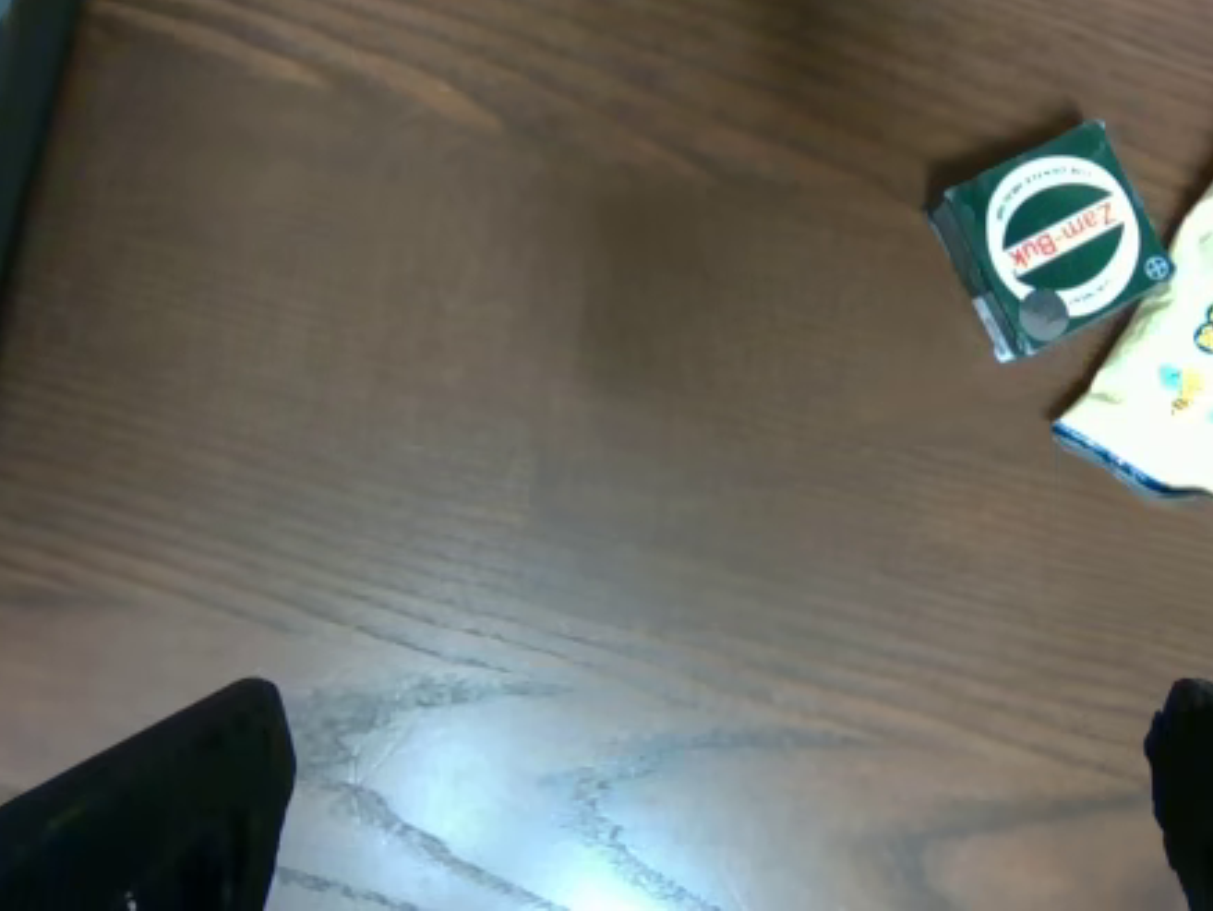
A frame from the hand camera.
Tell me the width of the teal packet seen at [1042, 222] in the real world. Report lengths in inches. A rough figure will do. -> About 3 in, judging by the image.
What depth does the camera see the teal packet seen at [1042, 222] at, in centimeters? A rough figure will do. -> That's 31 cm.
